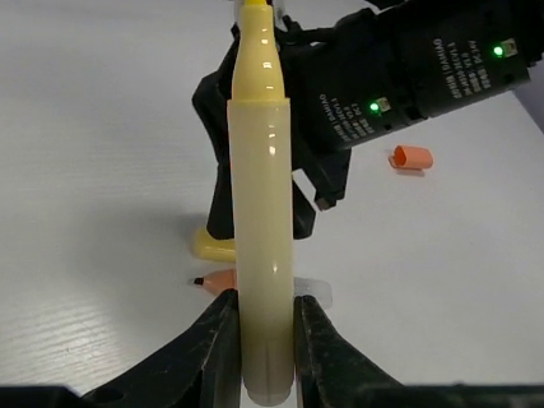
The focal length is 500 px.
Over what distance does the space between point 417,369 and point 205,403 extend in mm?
337

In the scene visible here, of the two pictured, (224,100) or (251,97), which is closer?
(251,97)

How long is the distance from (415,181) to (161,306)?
0.301 metres

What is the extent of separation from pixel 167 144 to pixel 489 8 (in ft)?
0.840

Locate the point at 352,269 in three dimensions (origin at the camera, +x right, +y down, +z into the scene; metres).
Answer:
(0.065, 0.053, 0.398)

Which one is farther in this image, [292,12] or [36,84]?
[292,12]

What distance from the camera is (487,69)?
0.702 feet

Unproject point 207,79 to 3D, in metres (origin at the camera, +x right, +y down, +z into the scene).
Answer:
(-0.030, -0.057, 0.239)

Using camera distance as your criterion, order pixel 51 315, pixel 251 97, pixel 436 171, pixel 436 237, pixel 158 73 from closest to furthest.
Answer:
pixel 251 97 → pixel 51 315 → pixel 158 73 → pixel 436 237 → pixel 436 171

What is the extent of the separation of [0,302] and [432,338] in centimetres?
30.8

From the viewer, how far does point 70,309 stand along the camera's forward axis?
0.289 metres

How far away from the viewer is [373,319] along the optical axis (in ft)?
1.242

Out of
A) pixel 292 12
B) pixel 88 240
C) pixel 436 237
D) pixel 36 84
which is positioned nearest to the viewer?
pixel 88 240

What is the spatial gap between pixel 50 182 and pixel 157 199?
70mm

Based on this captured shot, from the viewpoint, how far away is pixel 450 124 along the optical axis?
0.601 metres

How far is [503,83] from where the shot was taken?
0.218 meters

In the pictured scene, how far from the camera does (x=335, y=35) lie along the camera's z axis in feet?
0.798

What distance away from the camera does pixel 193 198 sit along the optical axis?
37.3 centimetres

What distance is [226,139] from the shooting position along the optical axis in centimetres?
24.9

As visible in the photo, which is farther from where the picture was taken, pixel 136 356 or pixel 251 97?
pixel 136 356

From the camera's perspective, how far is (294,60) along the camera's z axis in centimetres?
25.0

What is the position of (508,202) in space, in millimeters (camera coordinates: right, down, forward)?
(270, -2, 559)

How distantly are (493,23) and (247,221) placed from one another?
15.1 cm
